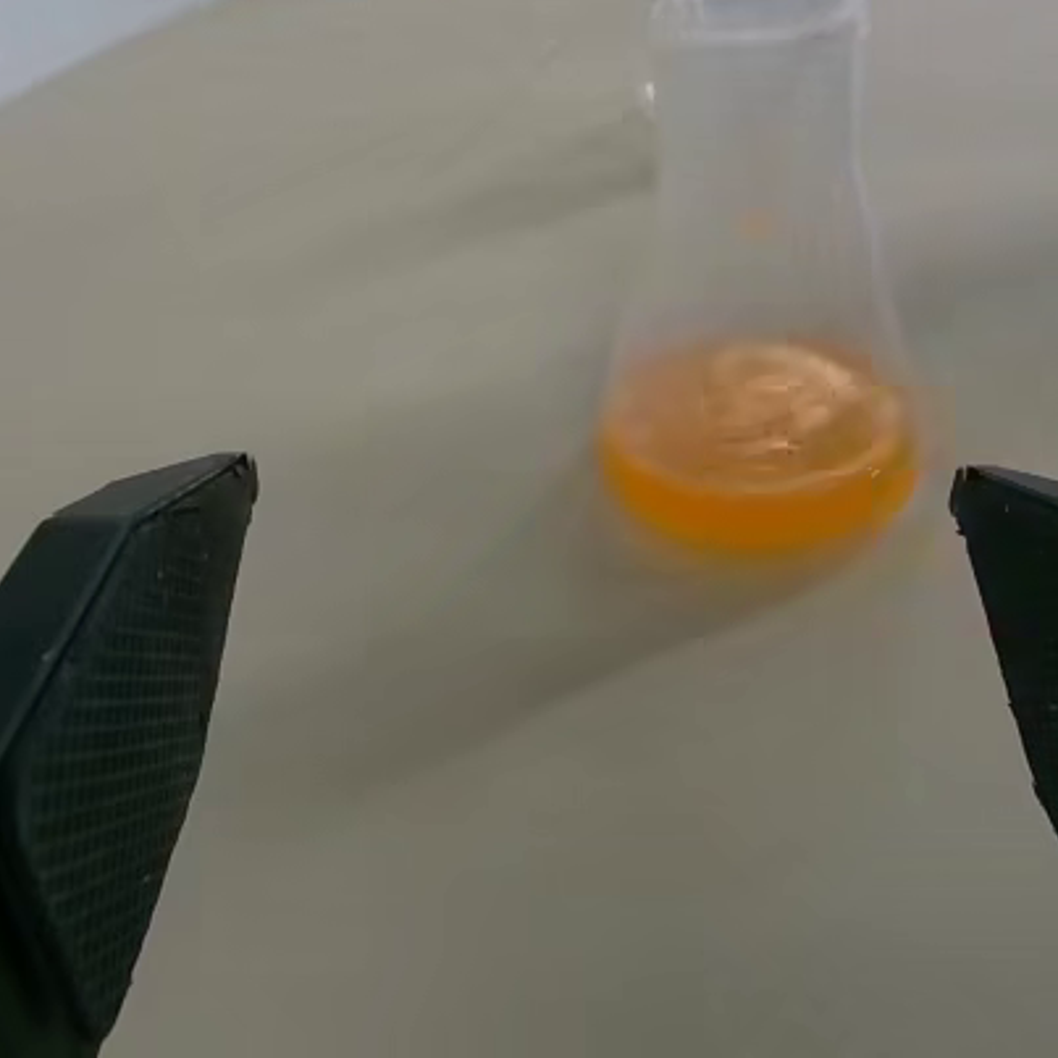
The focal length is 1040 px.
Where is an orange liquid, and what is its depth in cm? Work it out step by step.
Pixel: (754, 447)
Opposite edges: (602, 447), (914, 447)
Apparent size = 914 - 602 = 312 px
Real size: about 7.9 cm
Distance from the camera = focal length * real size / apparent size = 1040 * 7.9 / 312 = 26.3 cm
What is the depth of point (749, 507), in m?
0.248
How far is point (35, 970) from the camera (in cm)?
6.1
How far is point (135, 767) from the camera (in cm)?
7.2
